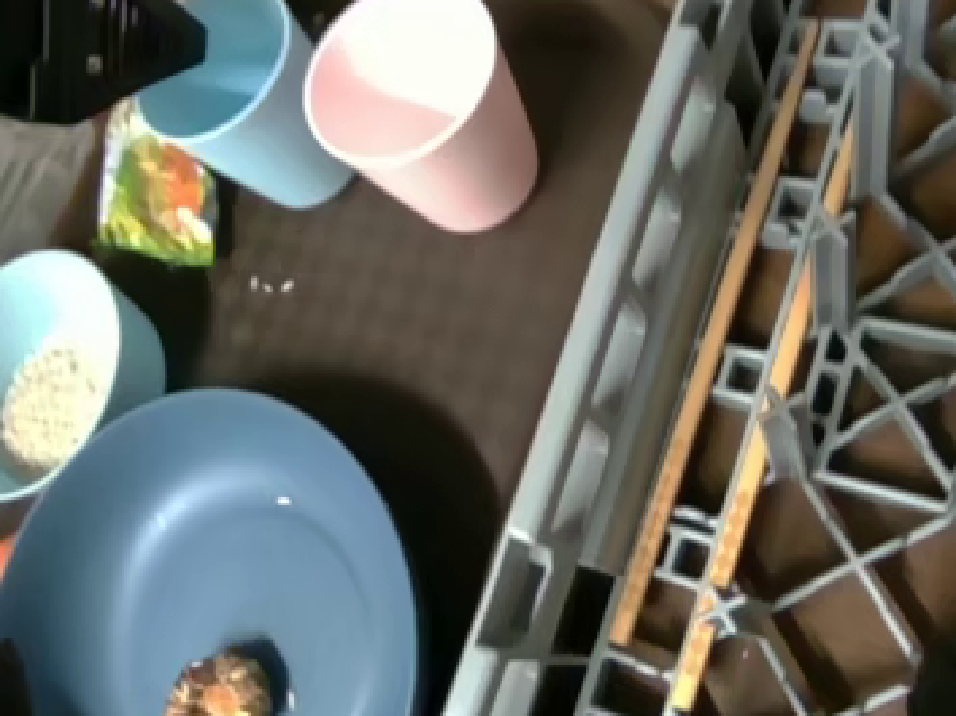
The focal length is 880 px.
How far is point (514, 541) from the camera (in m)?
0.241
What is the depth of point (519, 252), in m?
0.371
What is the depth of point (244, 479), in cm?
38.1
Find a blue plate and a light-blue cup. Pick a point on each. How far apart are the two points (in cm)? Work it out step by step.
Blue plate: pixel (209, 539), depth ≈ 38.8 cm
Light-blue cup: pixel (239, 122), depth ≈ 33.8 cm
Difference across the image ≈ 17.2 cm
Depth difference = 38.8 - 33.8 = 5.0 cm
Total distance = sqrt(difference across the image^2 + depth difference^2) = sqrt(17.2^2 + 5.0^2) = 17.9 cm
